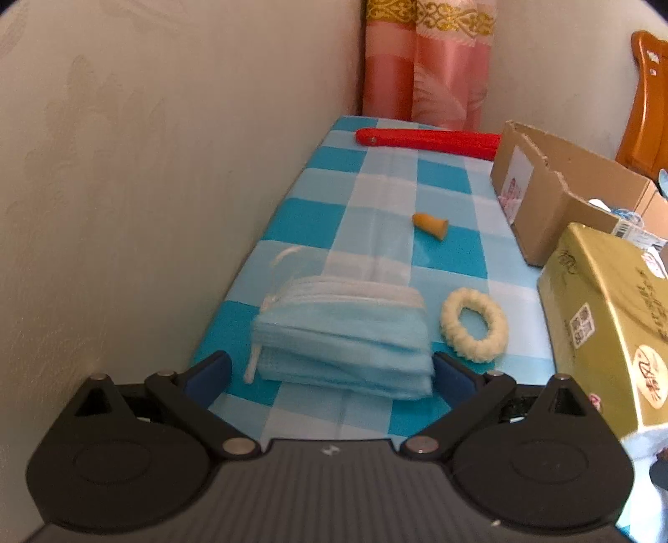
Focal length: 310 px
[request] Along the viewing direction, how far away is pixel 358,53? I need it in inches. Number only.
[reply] 16.6
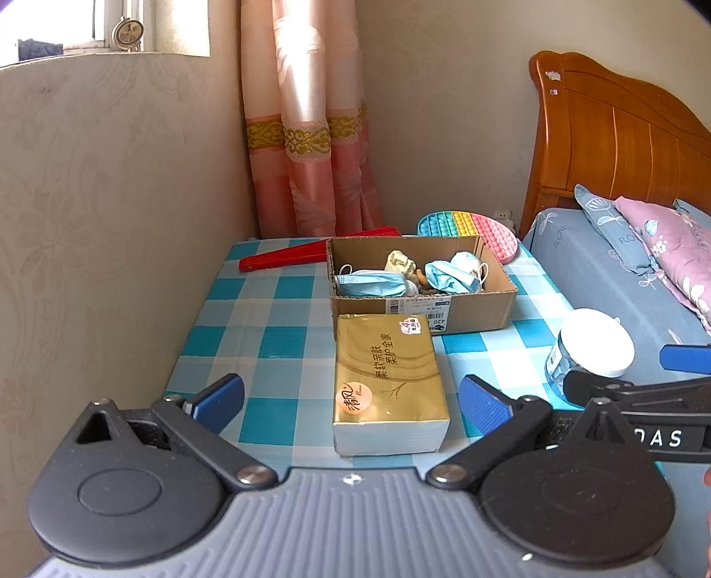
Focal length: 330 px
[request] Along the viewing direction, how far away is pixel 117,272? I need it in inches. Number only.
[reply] 10.0
